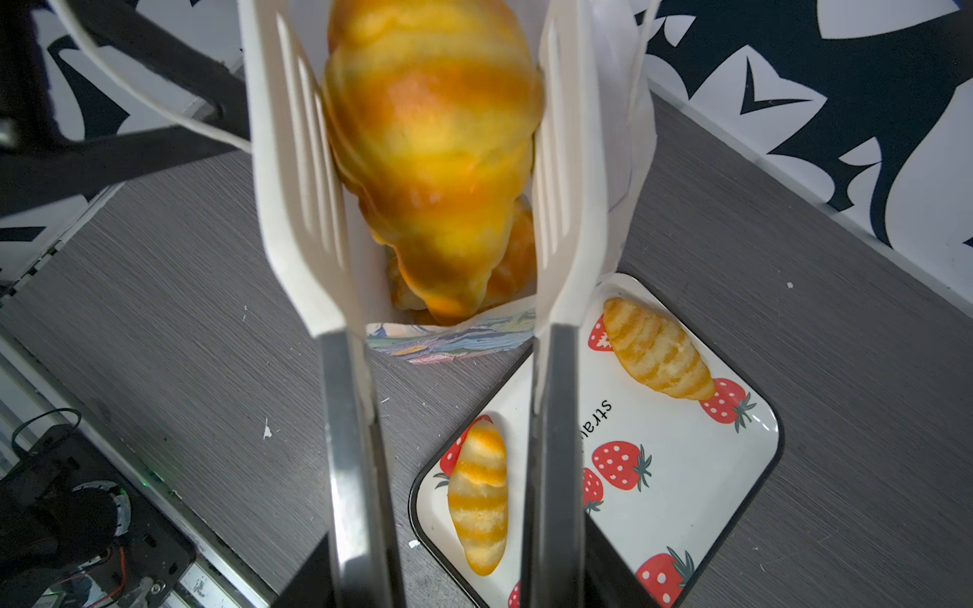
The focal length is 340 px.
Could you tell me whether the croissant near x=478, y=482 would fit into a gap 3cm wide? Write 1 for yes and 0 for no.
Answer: 0
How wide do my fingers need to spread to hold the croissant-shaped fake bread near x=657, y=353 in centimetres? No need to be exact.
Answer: My estimate is 7cm.
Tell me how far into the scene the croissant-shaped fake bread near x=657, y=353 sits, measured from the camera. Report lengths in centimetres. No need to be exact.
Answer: 35cm or so.
